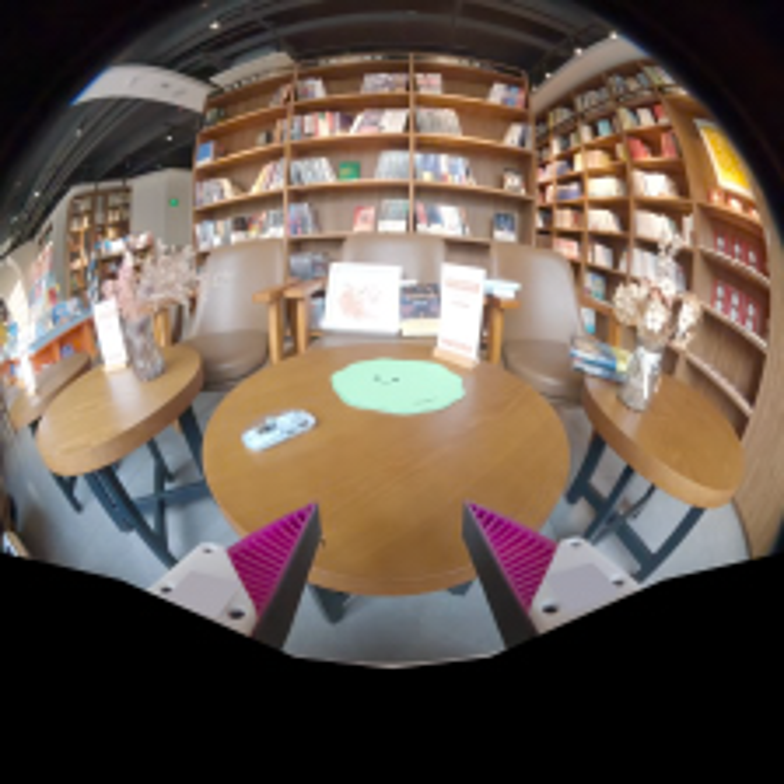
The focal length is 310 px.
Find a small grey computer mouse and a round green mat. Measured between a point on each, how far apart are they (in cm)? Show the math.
Small grey computer mouse: at (278, 428), depth ≈ 41.9 cm
Round green mat: at (397, 386), depth ≈ 57.7 cm
Difference across the image ≈ 18.4 cm
Depth difference = 57.7 - 41.9 = 15.8 cm
Total distance = sqrt(difference across the image^2 + depth difference^2) = sqrt(18.4^2 + 15.8^2) = 24.3 cm
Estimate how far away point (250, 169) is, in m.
1.773
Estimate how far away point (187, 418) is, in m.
0.713
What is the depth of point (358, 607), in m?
0.636
